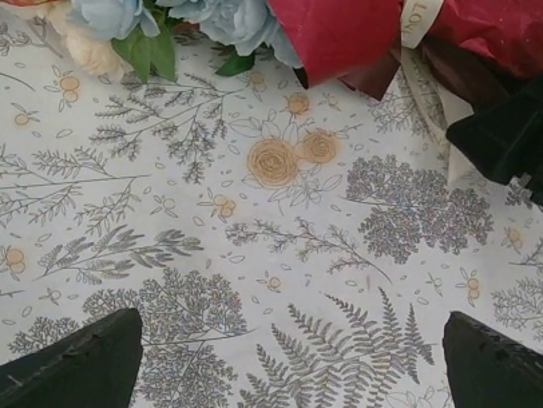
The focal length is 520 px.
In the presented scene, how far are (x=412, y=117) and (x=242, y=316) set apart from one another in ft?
0.725

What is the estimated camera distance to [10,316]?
334 millimetres

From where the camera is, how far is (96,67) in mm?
364

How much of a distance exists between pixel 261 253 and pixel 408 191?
133 mm

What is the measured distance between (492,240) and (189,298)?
252mm

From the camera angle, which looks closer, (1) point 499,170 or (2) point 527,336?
(1) point 499,170

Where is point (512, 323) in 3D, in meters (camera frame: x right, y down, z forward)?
(0.195, 0.096, 0.405)

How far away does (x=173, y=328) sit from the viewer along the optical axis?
0.352 metres

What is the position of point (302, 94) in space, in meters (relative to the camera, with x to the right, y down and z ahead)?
(0.026, -0.087, 0.428)

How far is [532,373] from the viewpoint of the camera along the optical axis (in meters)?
0.091

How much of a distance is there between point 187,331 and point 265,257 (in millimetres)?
76

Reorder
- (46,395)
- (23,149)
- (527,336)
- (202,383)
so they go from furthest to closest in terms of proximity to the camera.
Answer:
(527,336) > (23,149) > (202,383) > (46,395)

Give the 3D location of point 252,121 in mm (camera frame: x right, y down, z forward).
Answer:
(-15, -63, 411)

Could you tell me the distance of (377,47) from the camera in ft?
1.215

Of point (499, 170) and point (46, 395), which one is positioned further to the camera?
point (499, 170)

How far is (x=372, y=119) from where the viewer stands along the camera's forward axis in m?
0.434

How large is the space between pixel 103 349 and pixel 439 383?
0.322 metres

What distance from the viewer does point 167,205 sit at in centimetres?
37.7

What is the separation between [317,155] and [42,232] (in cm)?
20.7

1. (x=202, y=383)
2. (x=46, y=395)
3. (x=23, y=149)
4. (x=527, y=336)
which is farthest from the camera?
(x=527, y=336)

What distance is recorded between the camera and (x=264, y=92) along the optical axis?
421 mm

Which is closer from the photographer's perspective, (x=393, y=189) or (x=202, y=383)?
(x=202, y=383)

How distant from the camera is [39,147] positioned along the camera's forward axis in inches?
14.64
